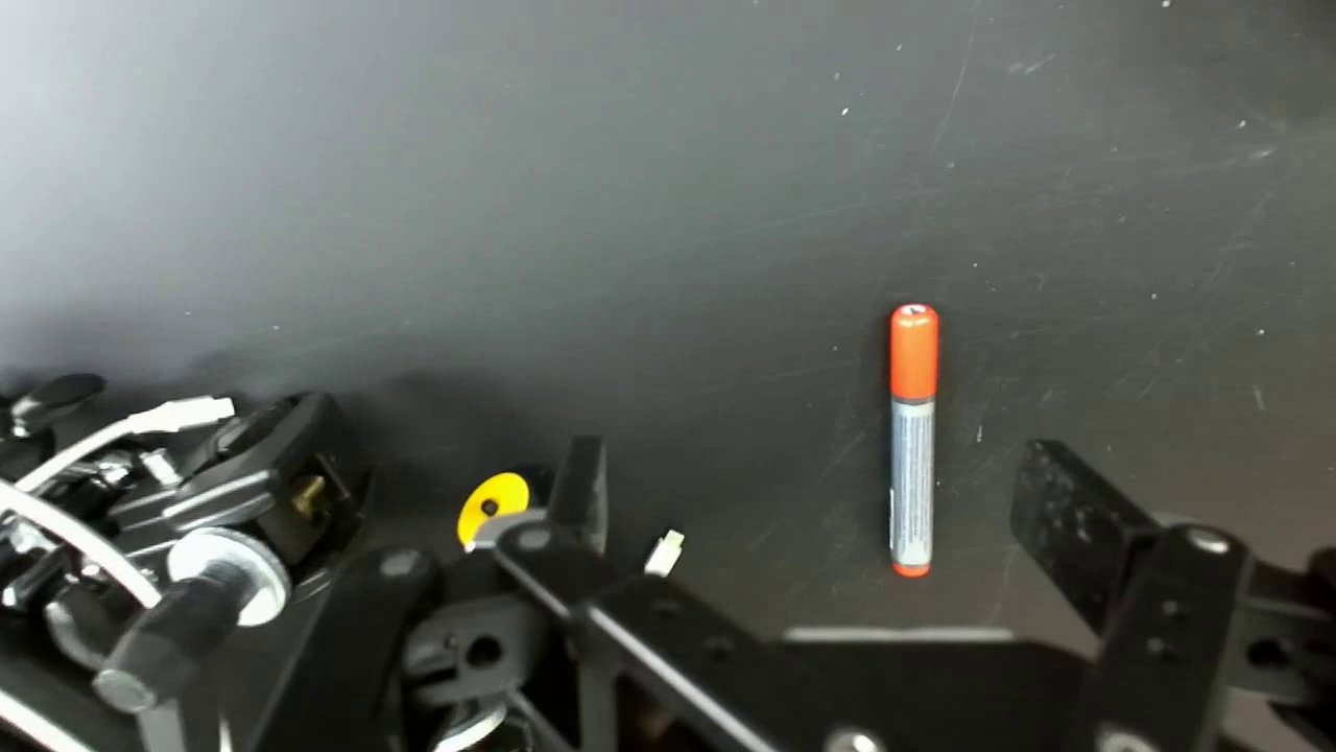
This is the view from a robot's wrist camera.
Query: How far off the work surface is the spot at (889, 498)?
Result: about 0.000 m
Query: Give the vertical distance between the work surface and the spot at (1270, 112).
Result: about 0.000 m
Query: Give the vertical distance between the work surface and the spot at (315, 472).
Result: about 0.063 m
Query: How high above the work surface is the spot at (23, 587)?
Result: about 0.063 m
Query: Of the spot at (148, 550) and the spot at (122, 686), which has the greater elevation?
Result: the spot at (122, 686)
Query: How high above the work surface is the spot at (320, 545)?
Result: about 0.085 m
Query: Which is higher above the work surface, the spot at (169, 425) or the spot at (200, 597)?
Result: the spot at (200, 597)
